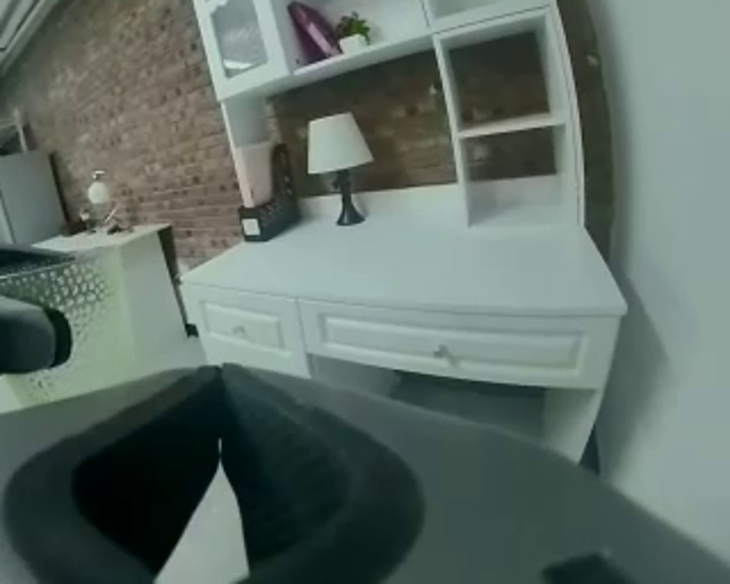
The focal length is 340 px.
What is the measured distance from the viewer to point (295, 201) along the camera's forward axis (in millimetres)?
1256

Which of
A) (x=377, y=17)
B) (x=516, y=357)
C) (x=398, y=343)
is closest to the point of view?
(x=516, y=357)

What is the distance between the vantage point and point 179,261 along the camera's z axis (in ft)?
5.935

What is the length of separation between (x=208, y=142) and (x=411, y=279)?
1212 millimetres

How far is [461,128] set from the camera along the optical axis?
2.798 feet

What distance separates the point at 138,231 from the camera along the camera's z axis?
5.441ft

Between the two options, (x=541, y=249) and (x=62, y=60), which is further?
(x=62, y=60)

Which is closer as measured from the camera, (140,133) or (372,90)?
(372,90)

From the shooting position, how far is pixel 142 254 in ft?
5.146

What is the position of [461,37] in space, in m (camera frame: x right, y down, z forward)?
(0.288, -0.593, 0.748)

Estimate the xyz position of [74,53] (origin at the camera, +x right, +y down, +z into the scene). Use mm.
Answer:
(-1797, -1521, 1316)

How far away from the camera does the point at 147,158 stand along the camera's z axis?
1.543 meters

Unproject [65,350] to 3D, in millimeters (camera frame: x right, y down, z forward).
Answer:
(-106, 29, 98)

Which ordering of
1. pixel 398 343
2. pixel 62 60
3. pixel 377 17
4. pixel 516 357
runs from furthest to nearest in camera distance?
pixel 62 60 > pixel 377 17 > pixel 398 343 > pixel 516 357

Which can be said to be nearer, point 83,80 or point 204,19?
point 204,19

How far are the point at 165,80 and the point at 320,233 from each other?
46.15 inches

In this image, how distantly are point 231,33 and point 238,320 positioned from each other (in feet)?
2.918

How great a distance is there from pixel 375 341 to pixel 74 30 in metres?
2.543

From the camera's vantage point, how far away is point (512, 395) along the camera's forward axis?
1262 mm

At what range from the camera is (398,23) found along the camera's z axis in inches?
35.57

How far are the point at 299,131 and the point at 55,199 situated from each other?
2306mm

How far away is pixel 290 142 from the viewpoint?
1270 millimetres

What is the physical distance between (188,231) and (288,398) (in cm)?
186.6
